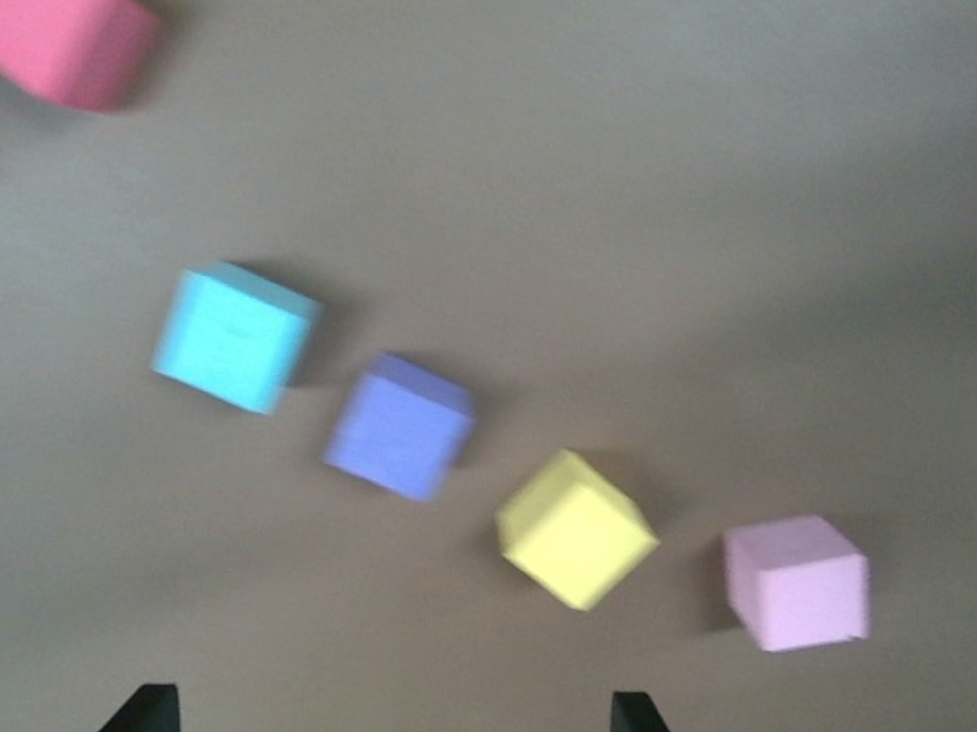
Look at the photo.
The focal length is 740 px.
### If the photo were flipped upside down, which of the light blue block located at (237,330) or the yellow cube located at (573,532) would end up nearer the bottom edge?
the light blue block

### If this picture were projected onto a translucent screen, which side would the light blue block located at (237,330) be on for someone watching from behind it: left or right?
right

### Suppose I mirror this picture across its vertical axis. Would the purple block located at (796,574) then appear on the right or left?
left

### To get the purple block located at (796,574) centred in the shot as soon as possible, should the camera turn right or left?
right

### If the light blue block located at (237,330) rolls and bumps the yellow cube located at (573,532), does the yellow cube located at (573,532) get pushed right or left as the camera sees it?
right

